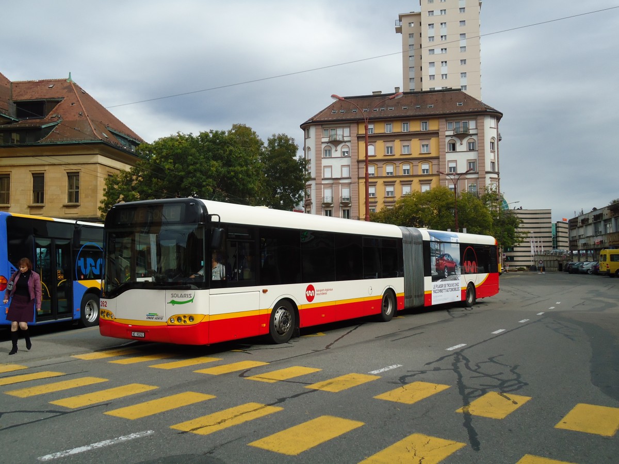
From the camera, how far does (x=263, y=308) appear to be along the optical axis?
10.8m

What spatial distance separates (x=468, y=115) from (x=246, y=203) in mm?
49220

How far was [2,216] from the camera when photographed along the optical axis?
1223 centimetres

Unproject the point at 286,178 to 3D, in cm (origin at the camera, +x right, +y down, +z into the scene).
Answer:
(-222, -515, 5284)

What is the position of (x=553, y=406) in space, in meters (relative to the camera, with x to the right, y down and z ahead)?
(2.78, 1.99, 6.23)

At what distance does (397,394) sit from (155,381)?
3.35m

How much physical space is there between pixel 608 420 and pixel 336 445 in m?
2.98

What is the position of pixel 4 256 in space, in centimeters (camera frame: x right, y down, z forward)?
(-674, 54, 1209)

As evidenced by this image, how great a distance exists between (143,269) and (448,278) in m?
13.2

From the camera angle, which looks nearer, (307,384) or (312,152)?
(307,384)

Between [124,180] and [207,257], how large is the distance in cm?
2981

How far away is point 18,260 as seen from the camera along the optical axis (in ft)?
41.0

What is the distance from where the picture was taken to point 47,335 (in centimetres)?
1353

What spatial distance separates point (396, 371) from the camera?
27.2 ft

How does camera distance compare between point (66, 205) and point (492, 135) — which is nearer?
point (66, 205)

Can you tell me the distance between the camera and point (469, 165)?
7569 cm

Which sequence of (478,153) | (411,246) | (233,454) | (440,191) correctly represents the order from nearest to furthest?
1. (233,454)
2. (411,246)
3. (440,191)
4. (478,153)

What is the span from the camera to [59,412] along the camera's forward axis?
595cm

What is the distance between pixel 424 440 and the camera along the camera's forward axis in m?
4.99

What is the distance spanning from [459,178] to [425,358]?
69426 millimetres

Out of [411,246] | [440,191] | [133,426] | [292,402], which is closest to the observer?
[133,426]

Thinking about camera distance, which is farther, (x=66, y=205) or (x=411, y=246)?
(x=66, y=205)

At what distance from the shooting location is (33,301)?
10320 millimetres
